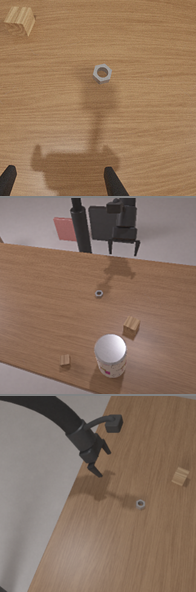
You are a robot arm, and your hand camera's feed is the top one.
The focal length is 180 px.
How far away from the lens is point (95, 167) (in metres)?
0.23

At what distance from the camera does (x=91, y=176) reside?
229mm

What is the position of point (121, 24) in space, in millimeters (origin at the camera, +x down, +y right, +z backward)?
(-132, 46, -301)

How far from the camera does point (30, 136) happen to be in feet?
0.77

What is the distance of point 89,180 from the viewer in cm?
22.7

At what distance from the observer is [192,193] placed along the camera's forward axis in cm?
23.4

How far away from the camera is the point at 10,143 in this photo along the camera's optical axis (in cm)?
22.8

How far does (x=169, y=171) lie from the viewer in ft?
0.79

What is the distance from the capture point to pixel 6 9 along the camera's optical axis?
291 mm

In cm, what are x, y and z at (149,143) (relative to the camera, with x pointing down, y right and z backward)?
(6.7, 7.8, -24.9)

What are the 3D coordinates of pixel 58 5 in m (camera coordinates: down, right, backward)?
(-0.179, -0.070, -0.302)

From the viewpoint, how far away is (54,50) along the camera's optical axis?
0.27 meters
